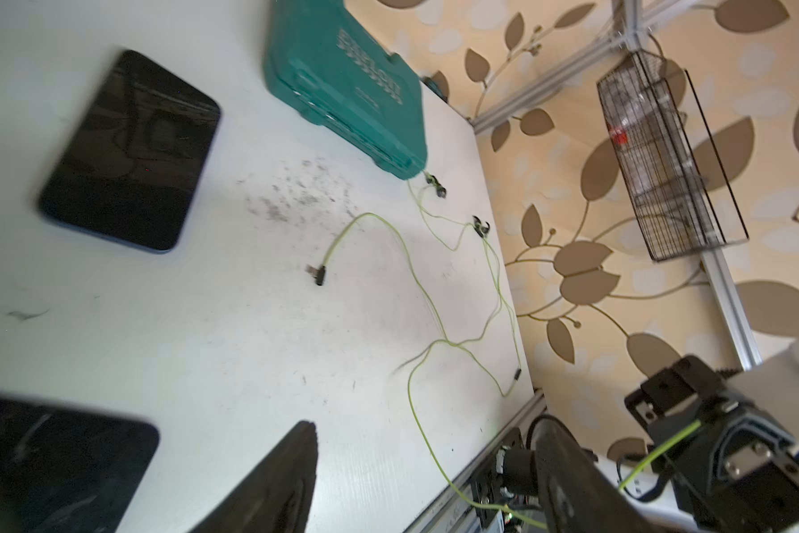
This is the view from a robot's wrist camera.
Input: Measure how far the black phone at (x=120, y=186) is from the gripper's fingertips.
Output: 26.8 cm
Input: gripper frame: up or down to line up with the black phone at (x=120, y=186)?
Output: up
